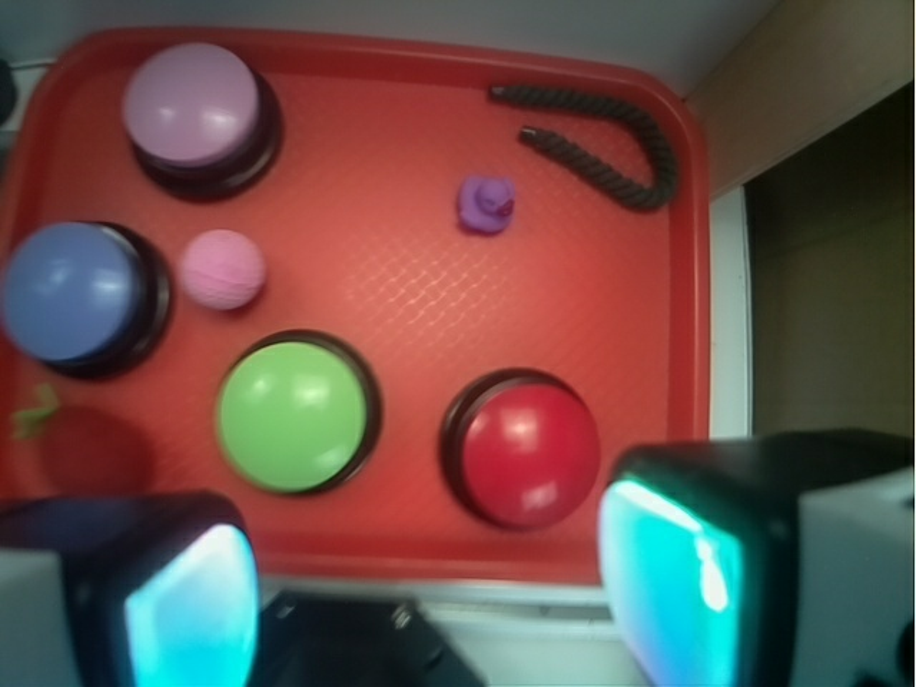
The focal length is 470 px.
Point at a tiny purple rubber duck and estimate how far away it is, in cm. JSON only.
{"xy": [484, 199], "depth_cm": 25.6}
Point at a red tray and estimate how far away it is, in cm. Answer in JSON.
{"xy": [590, 294], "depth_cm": 27.9}
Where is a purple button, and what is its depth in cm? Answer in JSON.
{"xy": [192, 93], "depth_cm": 24.1}
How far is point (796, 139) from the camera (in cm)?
21.0
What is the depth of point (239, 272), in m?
0.24
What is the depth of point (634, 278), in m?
0.28
